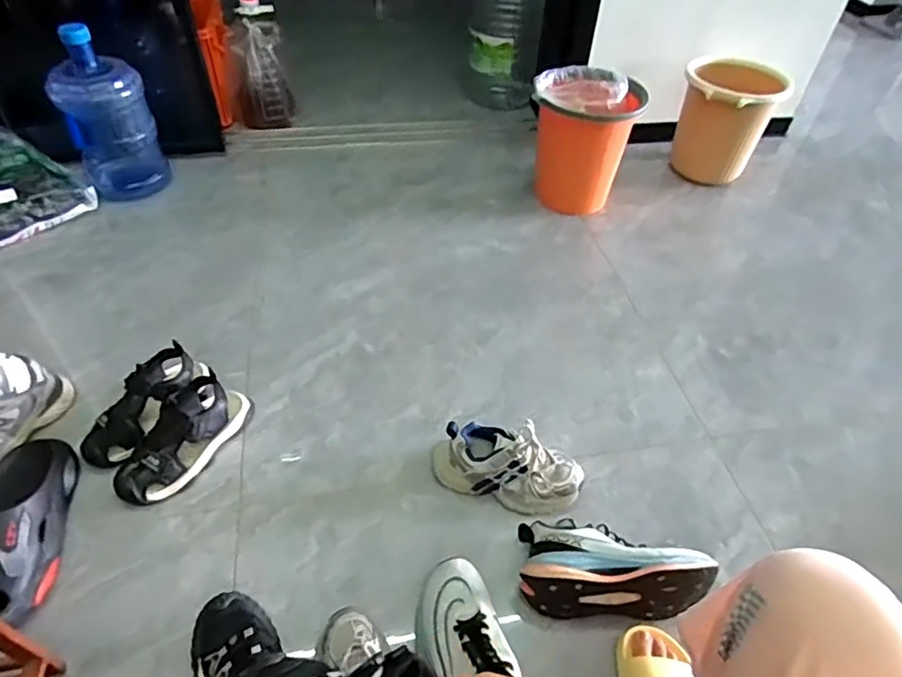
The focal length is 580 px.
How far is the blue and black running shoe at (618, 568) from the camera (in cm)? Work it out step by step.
Edge pixels: (520, 569), (719, 568)
Real size across the view ≈ 28.6 cm
Size in pixels = sqrt((719 - 520)^2 + (569 - 568)^2) = 199 px
Distance from the camera = focal length * real size / size in pixels = 580 * 28.6 / 199 = 83.4 cm
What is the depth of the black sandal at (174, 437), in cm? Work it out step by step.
Edge pixels: (231, 389), (124, 501)
Real size across the view ≈ 25.5 cm
Size in pixels = sqrt((231 - 124)^2 + (501 - 389)^2) = 155 px
Distance from the camera = focal length * real size / size in pixels = 580 * 25.5 / 155 = 95.4 cm
